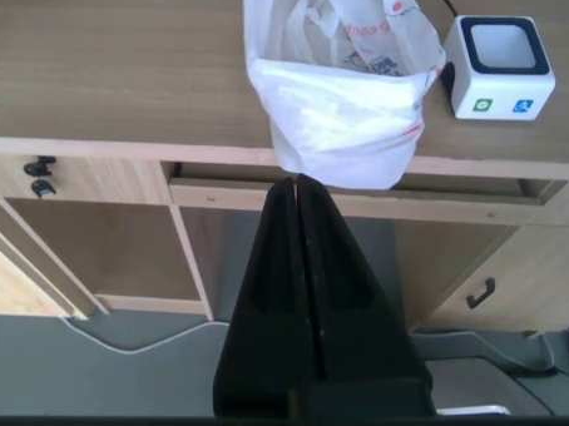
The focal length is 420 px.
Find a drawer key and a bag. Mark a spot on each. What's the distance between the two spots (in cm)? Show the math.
Drawer key: pixel (35, 168), depth: about 50.9 cm
Bag: pixel (345, 51), depth: about 55.3 cm
Offset across the image: about 41.9 cm
Depth offset = 55.3 - 50.9 = 4.4 cm
Distance = sqrt(offset across the image^2 + depth offset^2) = sqrt(41.9^2 + 4.4^2) = 42.1 cm
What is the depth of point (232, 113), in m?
0.495
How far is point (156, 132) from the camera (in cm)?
47.9
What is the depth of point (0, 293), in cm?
89.3
